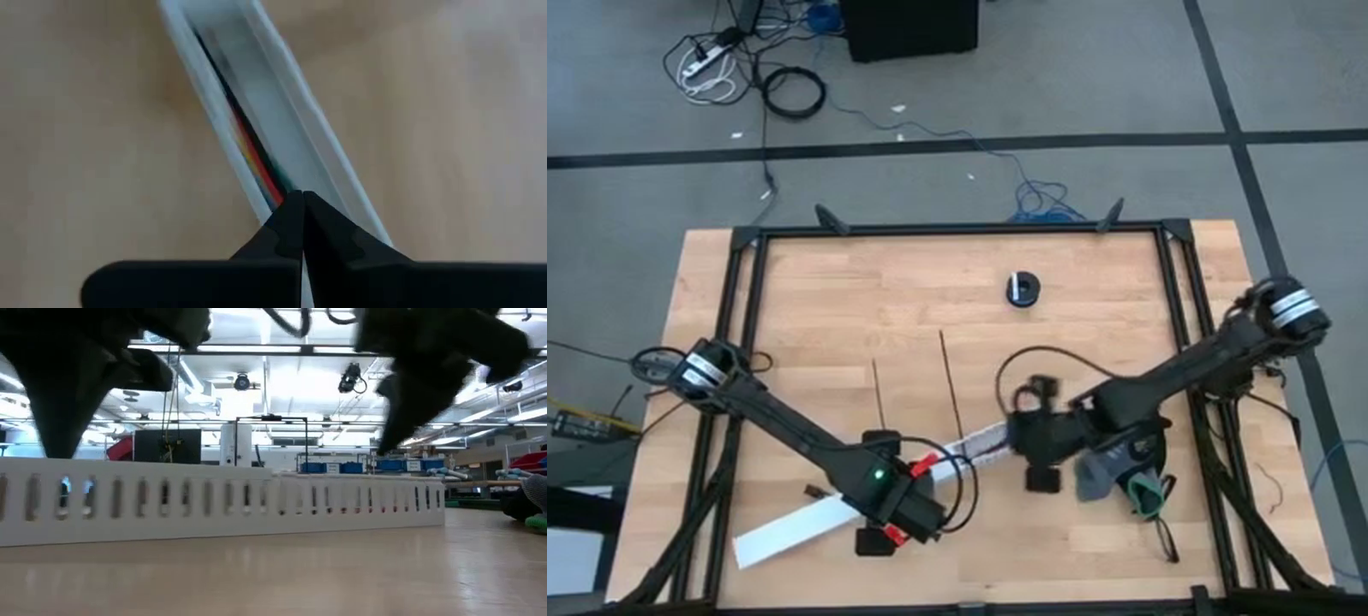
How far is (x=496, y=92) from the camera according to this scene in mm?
221

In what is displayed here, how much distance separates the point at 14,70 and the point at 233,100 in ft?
0.462

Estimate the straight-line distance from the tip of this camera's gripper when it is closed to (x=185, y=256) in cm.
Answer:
9.6

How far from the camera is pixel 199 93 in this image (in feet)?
0.622

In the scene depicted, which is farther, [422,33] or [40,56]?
[422,33]

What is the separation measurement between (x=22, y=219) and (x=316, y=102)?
19.5cm

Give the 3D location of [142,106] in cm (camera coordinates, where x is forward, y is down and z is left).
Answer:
(18.2, -3.2, 8.8)

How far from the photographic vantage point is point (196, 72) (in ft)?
0.631

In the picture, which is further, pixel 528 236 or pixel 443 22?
pixel 443 22

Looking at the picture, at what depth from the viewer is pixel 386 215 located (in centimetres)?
18.6

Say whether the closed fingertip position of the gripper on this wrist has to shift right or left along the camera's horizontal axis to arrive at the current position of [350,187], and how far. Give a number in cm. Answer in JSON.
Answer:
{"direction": "right", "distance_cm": 3.9}

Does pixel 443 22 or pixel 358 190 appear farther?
pixel 443 22

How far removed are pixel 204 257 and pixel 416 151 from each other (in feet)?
0.530

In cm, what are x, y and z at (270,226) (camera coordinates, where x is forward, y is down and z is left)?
(7.5, 1.9, 0.2)

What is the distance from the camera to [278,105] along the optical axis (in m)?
0.195

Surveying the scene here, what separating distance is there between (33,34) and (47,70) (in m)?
0.028

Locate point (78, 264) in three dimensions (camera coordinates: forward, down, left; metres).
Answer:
(0.157, 0.063, 0.114)

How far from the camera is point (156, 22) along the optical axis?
19.6 cm

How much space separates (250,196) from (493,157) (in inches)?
7.21

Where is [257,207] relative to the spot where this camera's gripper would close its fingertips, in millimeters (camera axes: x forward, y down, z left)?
(68, 14, 22)

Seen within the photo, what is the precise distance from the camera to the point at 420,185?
0.194m

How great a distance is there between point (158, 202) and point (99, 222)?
0.035 metres

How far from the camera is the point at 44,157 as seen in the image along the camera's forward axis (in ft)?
0.550

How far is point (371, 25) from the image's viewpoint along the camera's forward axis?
0.719 feet

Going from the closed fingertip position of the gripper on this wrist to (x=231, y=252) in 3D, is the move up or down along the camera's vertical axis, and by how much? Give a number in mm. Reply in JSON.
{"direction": "down", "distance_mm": 41}
